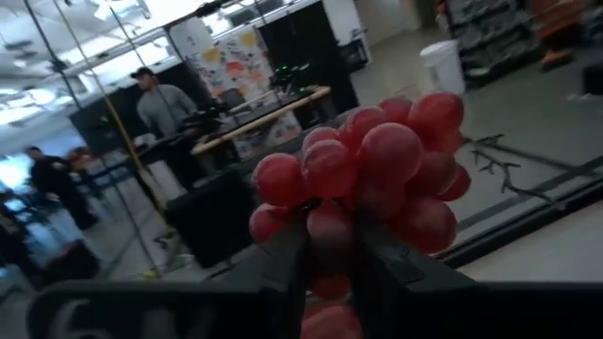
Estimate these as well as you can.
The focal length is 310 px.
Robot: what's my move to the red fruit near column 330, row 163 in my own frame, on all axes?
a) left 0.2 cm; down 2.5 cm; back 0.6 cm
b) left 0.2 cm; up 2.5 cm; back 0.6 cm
b)
